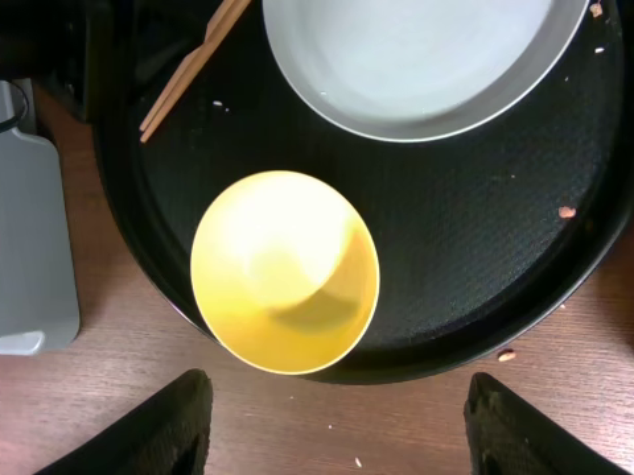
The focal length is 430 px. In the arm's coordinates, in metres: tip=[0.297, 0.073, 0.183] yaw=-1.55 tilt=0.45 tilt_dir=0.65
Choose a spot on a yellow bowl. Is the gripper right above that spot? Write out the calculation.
Yellow bowl: at (284, 272)
Going straight down, the gripper lands at: (419, 271)
Error right in the image ≈ -0.087 m
Error up in the image ≈ -0.002 m
Image right, in the arm's axes = (cos(yaw), sin(yaw)) = (cos(-1.55), sin(-1.55)) = (0.021, -1.000)
Image up, in the arm's axes = (-sin(yaw), cos(yaw)) = (1.000, 0.021)
Move = error right × image right + error up × image up = -0.087 × (0.021, -1.000) + (-0.002) × (1.000, 0.021) = (-0.004, 0.087) m
New position = tip + move = (0.297, 0.073) + (-0.004, 0.087) = (0.293, 0.160) m
Length of the move = √((-0.004)² + 0.087²) = 0.087 m
Lined up (within 0.02 m)? 0.087 ≥ 0.02, so no
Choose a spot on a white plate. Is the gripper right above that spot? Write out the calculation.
White plate: at (408, 67)
Going straight down, the gripper lands at: (419, 271)
Error right in the image ≈ -0.008 m
Error up in the image ≈ 0.128 m
Image right, in the arm's axes = (cos(yaw), sin(yaw)) = (cos(-1.55), sin(-1.55)) = (0.021, -1.000)
Image up, in the arm's axes = (-sin(yaw), cos(yaw)) = (1.000, 0.021)
Move = error right × image right + error up × image up = -0.008 × (0.021, -1.000) + 0.128 × (1.000, 0.021) = (0.128, 0.011) m
New position = tip + move = (0.297, 0.073) + (0.128, 0.011) = (0.425, 0.084) m
Length of the move = √(0.128² + 0.011²) = 0.128 m
Lined up (within 0.02 m)? 0.128 ≥ 0.02, so no
